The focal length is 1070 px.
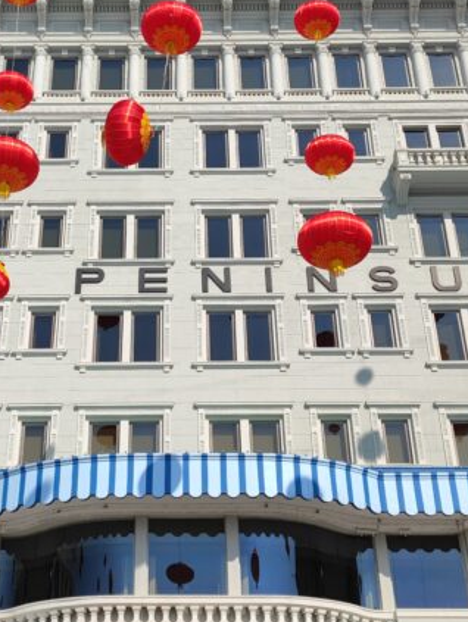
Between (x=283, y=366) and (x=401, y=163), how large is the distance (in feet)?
23.2

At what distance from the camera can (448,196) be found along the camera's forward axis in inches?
1212

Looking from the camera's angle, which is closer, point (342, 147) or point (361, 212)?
point (342, 147)

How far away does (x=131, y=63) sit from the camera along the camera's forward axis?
32972mm

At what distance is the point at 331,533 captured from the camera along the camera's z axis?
24629 millimetres

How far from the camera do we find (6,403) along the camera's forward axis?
26752 mm

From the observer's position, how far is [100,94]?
3237 centimetres

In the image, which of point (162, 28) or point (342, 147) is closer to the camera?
point (162, 28)

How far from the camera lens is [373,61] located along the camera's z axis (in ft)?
109

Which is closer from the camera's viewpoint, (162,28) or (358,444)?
(162,28)

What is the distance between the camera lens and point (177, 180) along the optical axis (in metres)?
30.9

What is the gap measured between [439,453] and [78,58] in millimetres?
16421

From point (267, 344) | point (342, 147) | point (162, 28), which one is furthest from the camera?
point (267, 344)

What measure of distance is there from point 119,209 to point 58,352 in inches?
195

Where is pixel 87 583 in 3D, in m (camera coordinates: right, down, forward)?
(-3.20, 5.90, 23.55)

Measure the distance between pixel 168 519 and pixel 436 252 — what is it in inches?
440

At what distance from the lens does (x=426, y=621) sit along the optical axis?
2330 cm

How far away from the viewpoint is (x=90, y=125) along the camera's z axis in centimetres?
3164

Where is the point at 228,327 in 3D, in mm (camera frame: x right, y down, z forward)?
(-148, 411, 28467)

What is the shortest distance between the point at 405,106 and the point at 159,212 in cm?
836

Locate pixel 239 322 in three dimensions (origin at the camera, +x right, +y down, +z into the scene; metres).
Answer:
(0.12, 0.29, 28.46)

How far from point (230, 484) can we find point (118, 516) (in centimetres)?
291

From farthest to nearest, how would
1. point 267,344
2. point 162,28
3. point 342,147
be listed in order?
1. point 267,344
2. point 342,147
3. point 162,28
